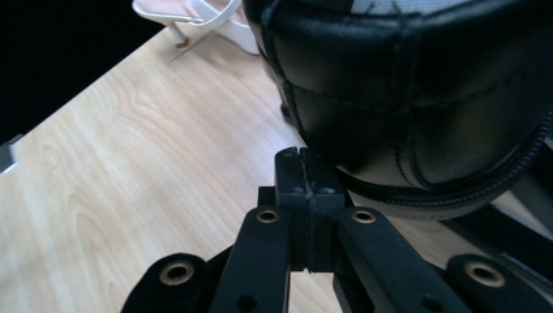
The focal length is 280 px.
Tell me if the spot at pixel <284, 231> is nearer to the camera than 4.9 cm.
no
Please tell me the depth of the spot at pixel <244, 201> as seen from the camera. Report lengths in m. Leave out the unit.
0.251
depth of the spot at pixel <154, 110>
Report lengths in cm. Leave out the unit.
33.2
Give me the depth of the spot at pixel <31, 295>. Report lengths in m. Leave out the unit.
0.258
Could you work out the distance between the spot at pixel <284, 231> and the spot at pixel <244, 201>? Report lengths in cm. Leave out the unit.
18.7
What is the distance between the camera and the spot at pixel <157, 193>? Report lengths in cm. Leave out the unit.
27.7
